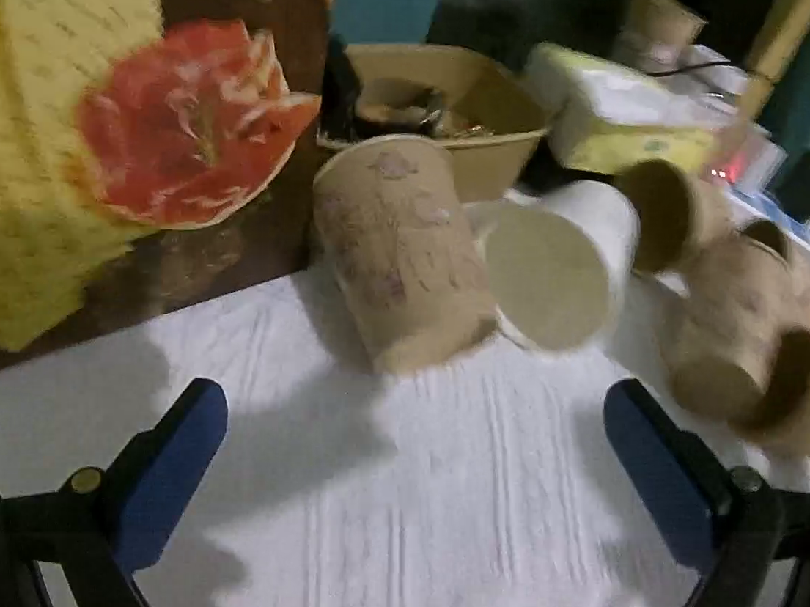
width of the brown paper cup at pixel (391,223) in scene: 6 cm.
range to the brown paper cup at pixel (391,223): 20 cm.
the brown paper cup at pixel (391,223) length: 11 cm.
